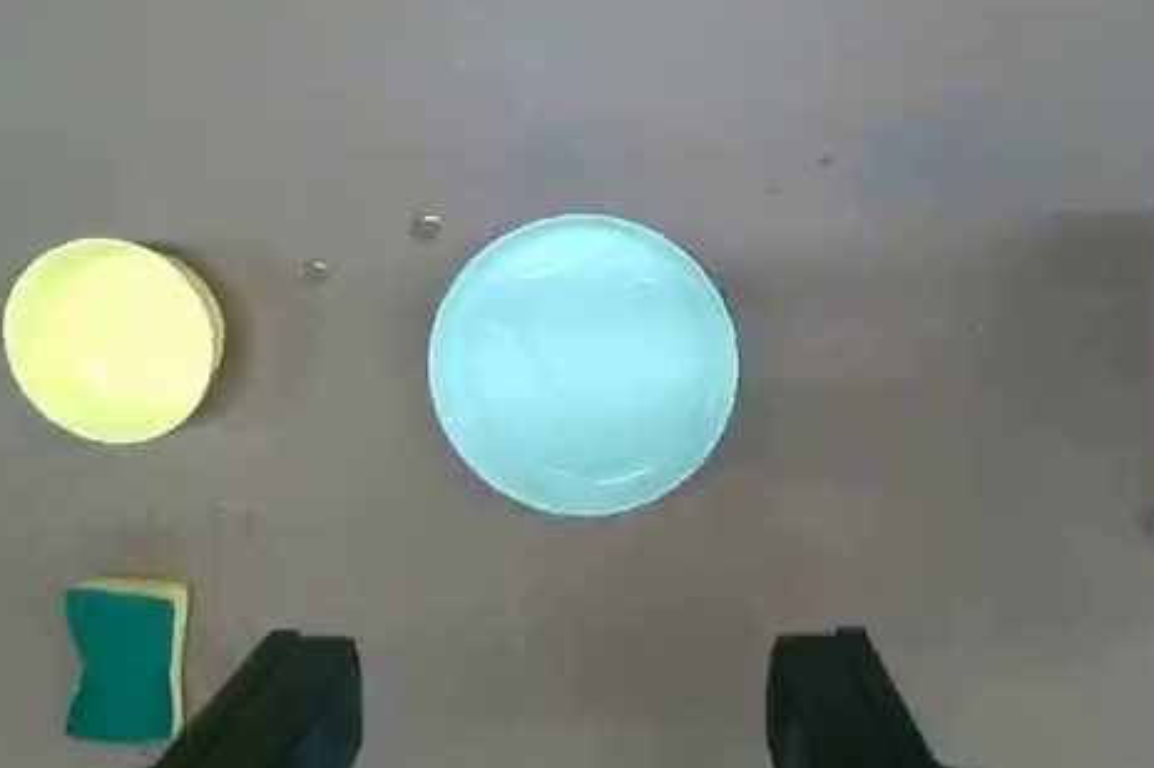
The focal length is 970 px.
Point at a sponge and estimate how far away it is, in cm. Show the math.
Location: (130, 657)
Edge pixels: (78, 661), (185, 661)
Span in the image = 185 − 78 = 107 px
Actual span ≈ 6.7 cm
Depth = focal length × actual span ÷ span in the image = 970 × 6.7 ÷ 107 = 60.7 cm
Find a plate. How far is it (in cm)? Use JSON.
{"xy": [583, 364], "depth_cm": 59.1}
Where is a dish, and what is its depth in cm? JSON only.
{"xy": [115, 339], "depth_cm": 58.3}
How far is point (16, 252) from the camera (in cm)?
57.9
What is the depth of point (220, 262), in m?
0.581
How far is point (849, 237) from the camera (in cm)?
57.9
